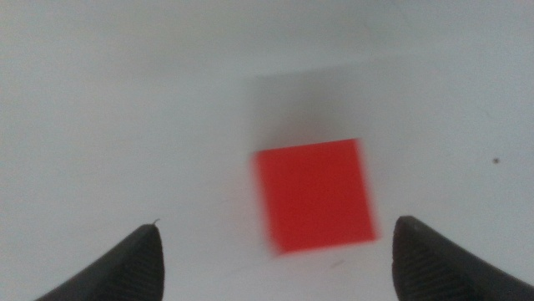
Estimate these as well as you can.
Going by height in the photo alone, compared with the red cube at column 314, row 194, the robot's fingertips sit lower.
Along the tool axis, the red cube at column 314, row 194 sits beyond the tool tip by 65 mm.
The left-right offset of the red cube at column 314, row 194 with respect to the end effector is 19 mm to the right.
